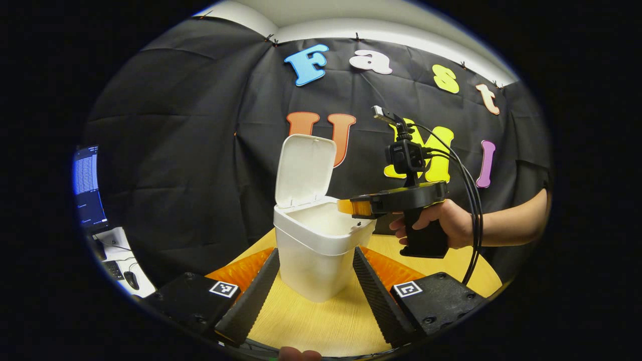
direct distance the surface at (196, 231)–the surface at (337, 171): 74.8cm
farther one between the surface at (357, 271) and the surface at (342, 72): The surface at (342, 72)
camera-nearest of the surface at (341, 186) and the surface at (338, 259): The surface at (338, 259)
the surface at (337, 171) distance from lens: 68.7cm
